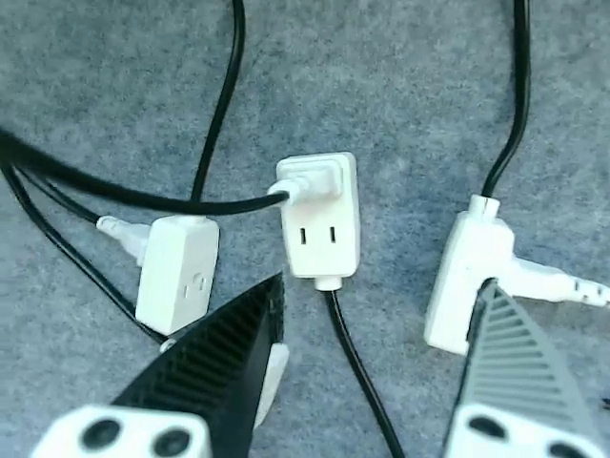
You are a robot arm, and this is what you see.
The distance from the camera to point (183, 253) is 17.1 centimeters.
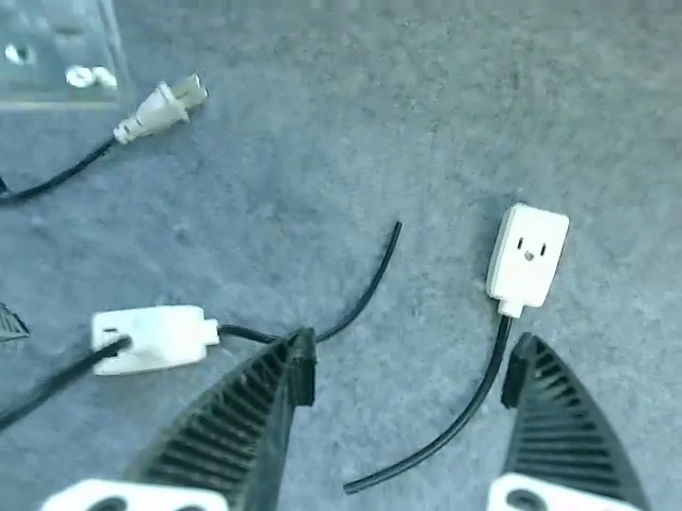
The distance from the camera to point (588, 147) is 27.9 centimeters.
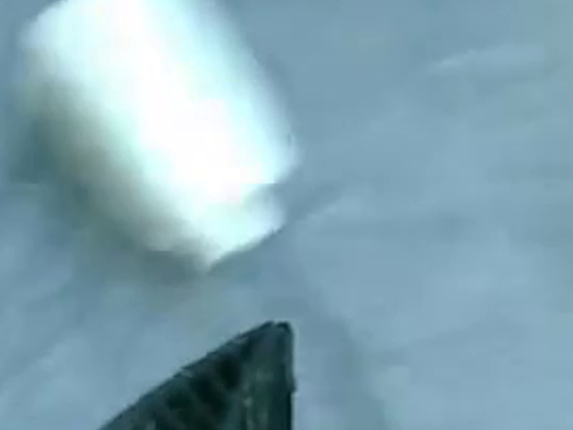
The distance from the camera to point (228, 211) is 19.1 centimeters.
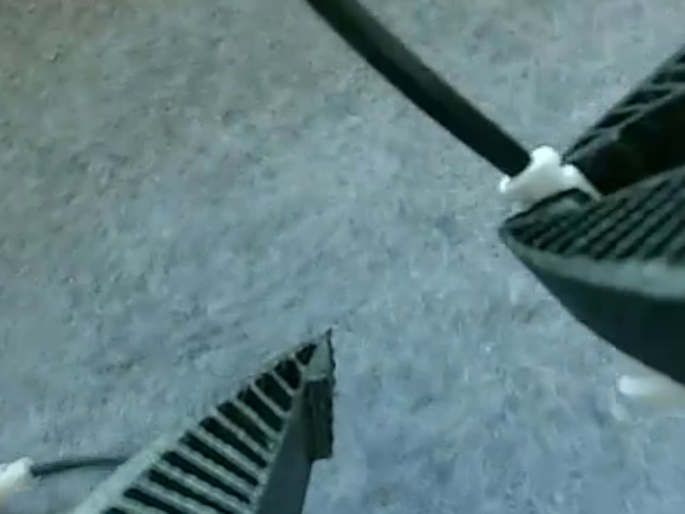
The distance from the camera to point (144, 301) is 27.7 centimeters.
